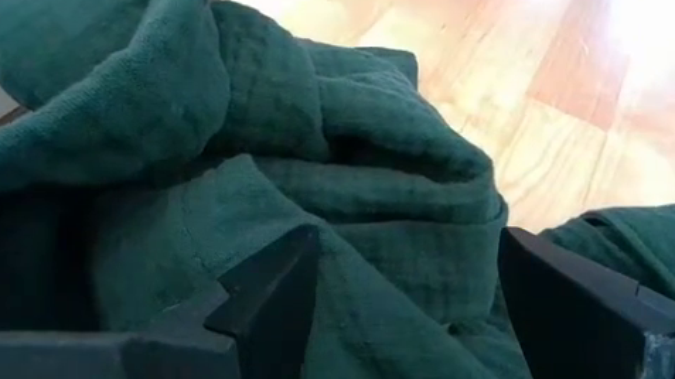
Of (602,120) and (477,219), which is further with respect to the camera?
(602,120)

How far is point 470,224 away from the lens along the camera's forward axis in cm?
13.4

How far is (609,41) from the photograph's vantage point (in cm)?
29.1

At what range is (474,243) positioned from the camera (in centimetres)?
13.5

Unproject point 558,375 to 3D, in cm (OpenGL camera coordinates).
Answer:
(3.7, -3.1, -7.6)

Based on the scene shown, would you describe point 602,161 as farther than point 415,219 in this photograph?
Yes

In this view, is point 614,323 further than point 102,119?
No

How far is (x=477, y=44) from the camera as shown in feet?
0.904

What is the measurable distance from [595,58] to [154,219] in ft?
0.918

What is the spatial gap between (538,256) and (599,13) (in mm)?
302

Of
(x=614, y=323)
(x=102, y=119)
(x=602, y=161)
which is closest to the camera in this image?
(x=614, y=323)

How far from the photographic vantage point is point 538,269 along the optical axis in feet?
0.268

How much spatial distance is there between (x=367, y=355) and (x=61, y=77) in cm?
9.7

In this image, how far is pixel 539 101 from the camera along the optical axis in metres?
0.252

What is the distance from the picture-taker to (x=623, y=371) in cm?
6.0

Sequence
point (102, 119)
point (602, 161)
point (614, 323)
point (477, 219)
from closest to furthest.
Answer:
point (614, 323) < point (102, 119) < point (477, 219) < point (602, 161)

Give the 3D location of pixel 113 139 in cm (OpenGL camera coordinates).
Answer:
(-4.9, 1.1, -10.1)

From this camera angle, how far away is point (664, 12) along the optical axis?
0.320 meters

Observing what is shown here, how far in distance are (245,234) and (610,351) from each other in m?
0.075

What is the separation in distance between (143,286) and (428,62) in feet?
0.669

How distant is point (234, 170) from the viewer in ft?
0.366

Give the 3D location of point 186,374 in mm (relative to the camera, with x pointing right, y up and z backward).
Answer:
(-15, -18, -45)

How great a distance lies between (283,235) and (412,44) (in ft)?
0.667
